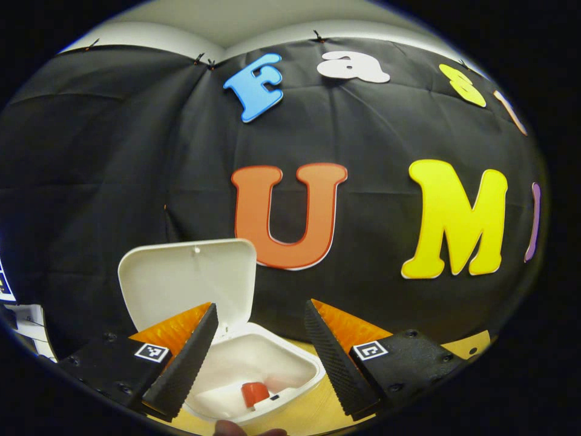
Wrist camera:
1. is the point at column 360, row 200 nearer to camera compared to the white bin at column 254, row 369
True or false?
False.
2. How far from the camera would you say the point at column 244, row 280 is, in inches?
10.3
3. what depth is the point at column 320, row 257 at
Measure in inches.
17.3
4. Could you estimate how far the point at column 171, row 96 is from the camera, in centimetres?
50.5
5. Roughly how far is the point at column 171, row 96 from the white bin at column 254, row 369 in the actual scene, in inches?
38.5
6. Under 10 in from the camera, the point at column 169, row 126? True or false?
False.
